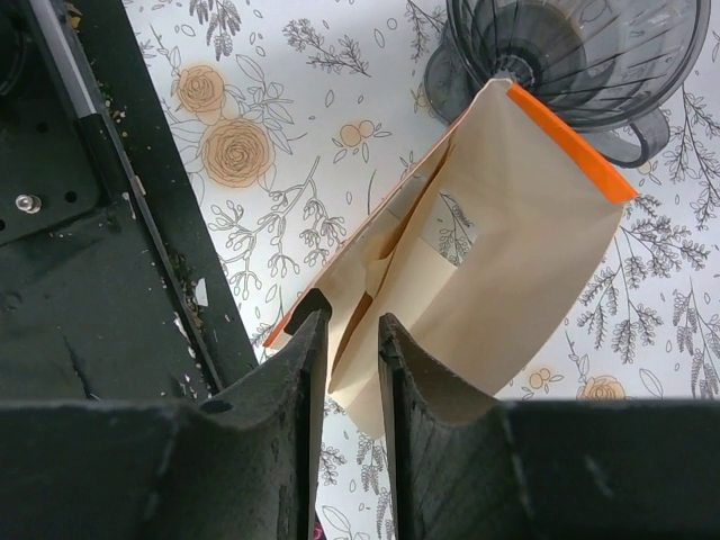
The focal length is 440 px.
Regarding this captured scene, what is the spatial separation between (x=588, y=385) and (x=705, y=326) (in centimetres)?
7.9

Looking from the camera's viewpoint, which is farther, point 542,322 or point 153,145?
point 153,145

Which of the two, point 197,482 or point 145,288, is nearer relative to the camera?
point 197,482

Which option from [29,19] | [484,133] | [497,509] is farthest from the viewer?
[29,19]

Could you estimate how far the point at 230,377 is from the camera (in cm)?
25.4

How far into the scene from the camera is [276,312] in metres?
0.248

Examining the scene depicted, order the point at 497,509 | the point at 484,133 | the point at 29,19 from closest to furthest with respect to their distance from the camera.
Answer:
the point at 497,509 < the point at 484,133 < the point at 29,19

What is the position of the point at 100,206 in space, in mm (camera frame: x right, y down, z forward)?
(-140, -35, 238)

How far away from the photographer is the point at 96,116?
24.4 centimetres

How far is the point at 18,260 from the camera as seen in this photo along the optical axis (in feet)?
0.775

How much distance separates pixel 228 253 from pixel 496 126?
0.169 meters

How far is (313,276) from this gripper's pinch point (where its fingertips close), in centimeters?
10.3

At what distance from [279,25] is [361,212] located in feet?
0.381

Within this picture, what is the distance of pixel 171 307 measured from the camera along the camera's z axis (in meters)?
0.243

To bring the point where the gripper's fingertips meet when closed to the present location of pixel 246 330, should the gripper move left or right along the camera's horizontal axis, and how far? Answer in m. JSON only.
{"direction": "left", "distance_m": 0.060}

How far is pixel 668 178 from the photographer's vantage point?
258 mm

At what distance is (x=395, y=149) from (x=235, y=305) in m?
0.127

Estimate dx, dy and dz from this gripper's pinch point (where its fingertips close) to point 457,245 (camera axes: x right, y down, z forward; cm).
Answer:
(5.9, -3.2, 10.2)

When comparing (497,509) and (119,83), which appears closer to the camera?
(497,509)

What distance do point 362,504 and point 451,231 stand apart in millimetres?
164

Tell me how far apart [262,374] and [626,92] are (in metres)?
0.192

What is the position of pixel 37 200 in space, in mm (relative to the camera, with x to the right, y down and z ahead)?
(-169, -37, 230)

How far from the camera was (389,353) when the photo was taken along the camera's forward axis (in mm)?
107

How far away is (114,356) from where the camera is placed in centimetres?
24.0

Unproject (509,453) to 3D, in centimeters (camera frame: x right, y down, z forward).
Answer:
(1.1, 1.3, 3.2)

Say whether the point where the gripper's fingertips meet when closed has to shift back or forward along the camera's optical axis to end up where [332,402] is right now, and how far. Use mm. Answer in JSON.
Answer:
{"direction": "forward", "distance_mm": 100}

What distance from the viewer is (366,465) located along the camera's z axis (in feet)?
0.821
